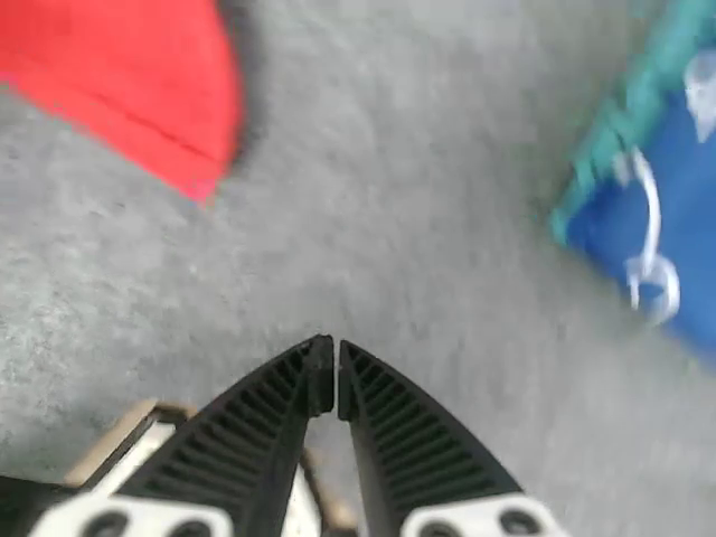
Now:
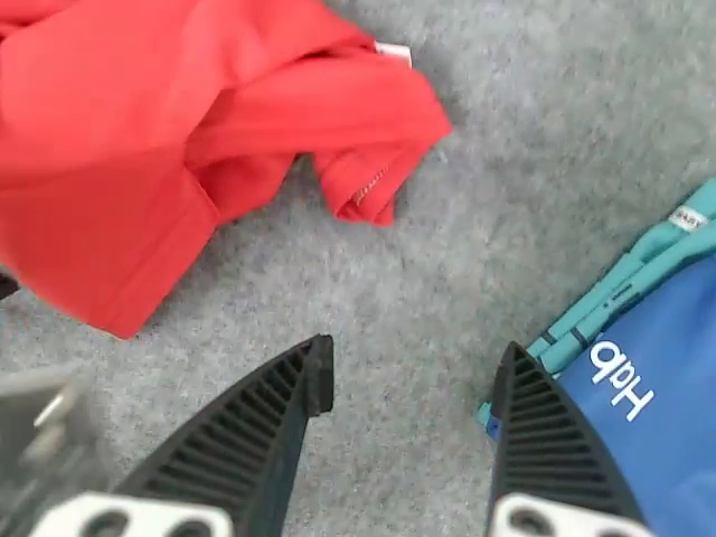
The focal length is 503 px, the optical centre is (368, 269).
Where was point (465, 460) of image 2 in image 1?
[544, 296]
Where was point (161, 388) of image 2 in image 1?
[166, 266]
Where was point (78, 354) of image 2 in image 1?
[62, 239]
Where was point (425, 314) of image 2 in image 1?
[463, 116]
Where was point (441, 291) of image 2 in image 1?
[477, 80]
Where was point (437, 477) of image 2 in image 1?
[513, 323]
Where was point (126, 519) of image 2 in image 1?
on the gripper
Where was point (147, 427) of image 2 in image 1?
[161, 316]
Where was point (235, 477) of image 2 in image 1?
on the gripper
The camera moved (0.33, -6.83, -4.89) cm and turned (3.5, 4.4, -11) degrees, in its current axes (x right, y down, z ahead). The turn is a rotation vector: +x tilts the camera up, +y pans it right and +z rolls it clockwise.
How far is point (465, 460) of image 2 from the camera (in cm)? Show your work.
Match in image 1: (544, 296)
Lens distortion: small
Without the rotation = (544, 296) rotated by (-3.5, -4.4, 11) degrees = (492, 355)
Disparity in y = 355 - 460 = -105 px
Pixels from centre = 355 - 269 = 86 px
Depth = (focal length × move down - pixels from centre × move ahead) / disparity = (503 × (-6.83) - 86 × (-4.89)) / (-105) = (-3435.49 - (-420.54)) / (-105) = -3014.95 / (-105) = 28.7 cm
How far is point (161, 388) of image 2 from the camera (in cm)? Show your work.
Match in image 1: (166, 266)
Lens distortion: small
Without the rotation = (166, 266) rotated by (-3.5, -4.4, 11) degrees = (122, 253)
Disparity in y = 253 - 388 = -135 px
Pixels from centre = 253 - 269 = -16 px
Depth = (focal length × move down - pixels from centre × move ahead) / disparity = (503 × (-6.83) - (-16) × (-4.89)) / (-135) = (-3435.49 - 78.24) / (-135) = -3513.73 / (-135) = 26.0 cm
